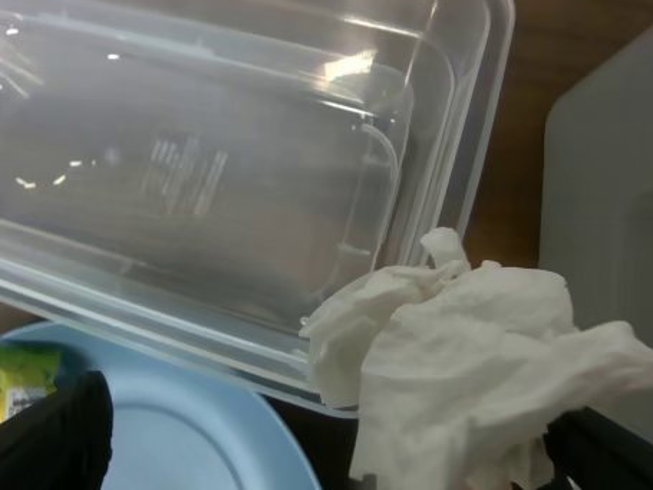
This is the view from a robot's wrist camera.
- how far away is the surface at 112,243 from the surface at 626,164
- 228 millimetres
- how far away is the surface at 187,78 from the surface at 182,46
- 19 millimetres
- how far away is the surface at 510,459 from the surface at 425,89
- 195 millimetres
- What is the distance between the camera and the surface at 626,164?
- 171 millimetres
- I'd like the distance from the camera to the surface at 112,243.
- 235 millimetres
